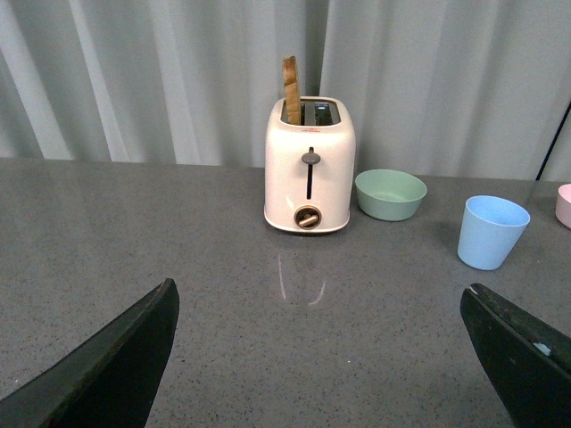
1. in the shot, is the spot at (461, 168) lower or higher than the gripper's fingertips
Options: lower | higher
higher
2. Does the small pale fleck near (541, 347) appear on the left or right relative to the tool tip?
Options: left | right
right
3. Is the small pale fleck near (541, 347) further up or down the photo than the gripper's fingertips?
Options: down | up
down
